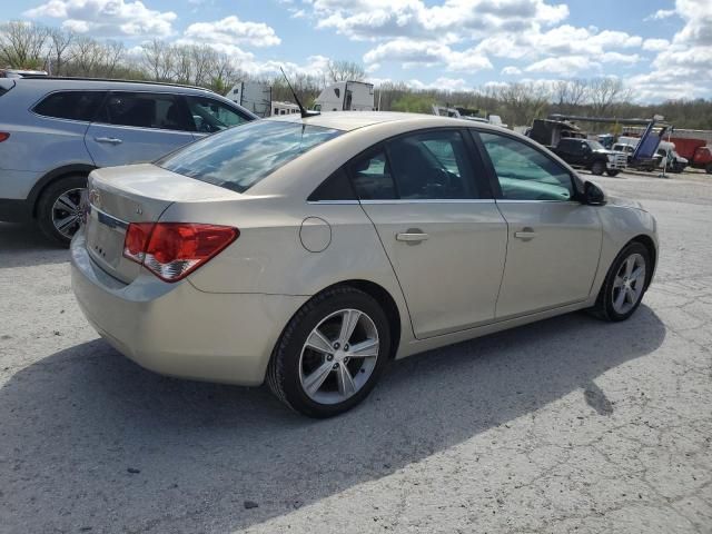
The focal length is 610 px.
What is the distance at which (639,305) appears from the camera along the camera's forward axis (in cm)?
551

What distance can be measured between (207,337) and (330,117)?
172 cm

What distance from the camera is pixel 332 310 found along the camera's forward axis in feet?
10.1

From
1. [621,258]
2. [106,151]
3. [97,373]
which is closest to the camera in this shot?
[97,373]

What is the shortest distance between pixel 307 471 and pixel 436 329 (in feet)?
4.06

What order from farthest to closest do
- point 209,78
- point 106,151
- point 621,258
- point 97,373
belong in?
point 209,78
point 106,151
point 621,258
point 97,373

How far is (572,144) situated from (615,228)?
2883 centimetres

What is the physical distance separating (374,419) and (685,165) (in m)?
41.8

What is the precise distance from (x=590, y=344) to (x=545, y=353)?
469 mm

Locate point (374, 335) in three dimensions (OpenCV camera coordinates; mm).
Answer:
(100, 373, 3338)

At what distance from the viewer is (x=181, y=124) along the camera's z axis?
7.09 m

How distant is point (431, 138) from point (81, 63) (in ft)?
217

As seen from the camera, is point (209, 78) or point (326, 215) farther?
point (209, 78)

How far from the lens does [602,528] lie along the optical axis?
255 cm

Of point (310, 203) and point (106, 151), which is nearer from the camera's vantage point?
point (310, 203)

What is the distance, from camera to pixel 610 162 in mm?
30453

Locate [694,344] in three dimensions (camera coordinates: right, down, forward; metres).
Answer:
(2.66, 0.61, 4.80)

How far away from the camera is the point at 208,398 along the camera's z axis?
11.3 feet

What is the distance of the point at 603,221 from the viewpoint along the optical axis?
4.64 m

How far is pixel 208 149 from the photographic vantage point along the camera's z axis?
3.79 meters

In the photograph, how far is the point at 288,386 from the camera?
3.04 m

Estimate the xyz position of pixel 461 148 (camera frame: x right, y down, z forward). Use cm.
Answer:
(66, -74, 383)

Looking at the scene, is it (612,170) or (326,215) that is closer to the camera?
(326,215)
